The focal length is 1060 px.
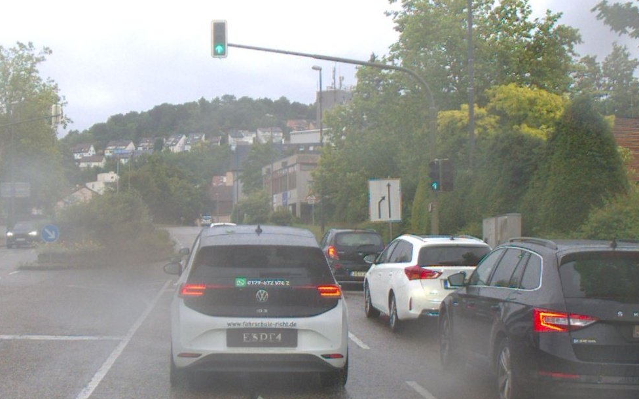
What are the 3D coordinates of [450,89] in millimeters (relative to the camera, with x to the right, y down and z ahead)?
(6617, -5292, 54185)

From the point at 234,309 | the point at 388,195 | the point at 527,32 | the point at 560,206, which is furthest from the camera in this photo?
the point at 527,32

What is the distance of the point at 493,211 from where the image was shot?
30.0 m

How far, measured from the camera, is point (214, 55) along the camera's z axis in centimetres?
2919

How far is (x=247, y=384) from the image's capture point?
9797 mm

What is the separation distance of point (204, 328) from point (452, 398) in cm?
237

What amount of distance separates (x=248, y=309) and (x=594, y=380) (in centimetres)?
312

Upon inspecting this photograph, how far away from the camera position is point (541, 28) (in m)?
58.4

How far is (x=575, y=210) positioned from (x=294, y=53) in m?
8.76

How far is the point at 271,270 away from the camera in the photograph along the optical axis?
985cm

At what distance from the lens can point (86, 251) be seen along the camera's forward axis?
35.7 metres

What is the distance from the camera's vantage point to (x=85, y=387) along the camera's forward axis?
9.96m

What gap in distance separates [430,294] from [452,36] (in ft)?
130

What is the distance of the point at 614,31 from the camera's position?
16.3 meters

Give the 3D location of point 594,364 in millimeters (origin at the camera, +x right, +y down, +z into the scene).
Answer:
(2124, 1215, 8319)

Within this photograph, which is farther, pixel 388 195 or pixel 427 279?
pixel 388 195

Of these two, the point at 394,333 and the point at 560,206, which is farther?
the point at 560,206

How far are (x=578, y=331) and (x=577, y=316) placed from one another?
114mm

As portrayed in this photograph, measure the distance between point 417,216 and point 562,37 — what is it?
2577 cm

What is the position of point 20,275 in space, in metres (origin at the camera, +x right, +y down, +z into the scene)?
(-8.84, 2.15, 30.78)

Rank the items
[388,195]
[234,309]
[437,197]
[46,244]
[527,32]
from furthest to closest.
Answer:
[527,32] → [388,195] → [46,244] → [437,197] → [234,309]

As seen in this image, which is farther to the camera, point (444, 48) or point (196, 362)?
point (444, 48)

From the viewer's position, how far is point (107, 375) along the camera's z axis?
36.1 feet
